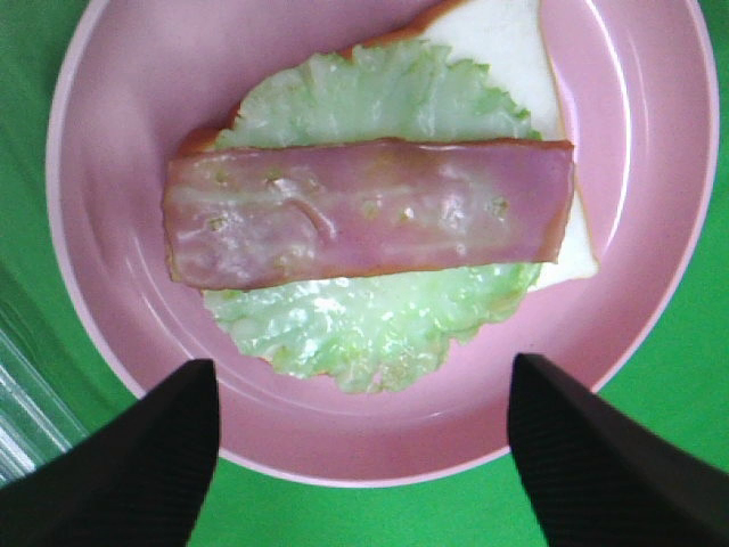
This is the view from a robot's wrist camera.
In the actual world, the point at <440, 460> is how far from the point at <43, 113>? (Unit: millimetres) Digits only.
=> 180
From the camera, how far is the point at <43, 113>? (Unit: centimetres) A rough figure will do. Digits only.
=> 17
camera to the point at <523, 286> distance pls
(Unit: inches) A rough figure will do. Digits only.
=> 8
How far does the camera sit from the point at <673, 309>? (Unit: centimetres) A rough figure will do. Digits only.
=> 25
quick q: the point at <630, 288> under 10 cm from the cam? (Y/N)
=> N
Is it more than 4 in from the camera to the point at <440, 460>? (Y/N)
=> Y
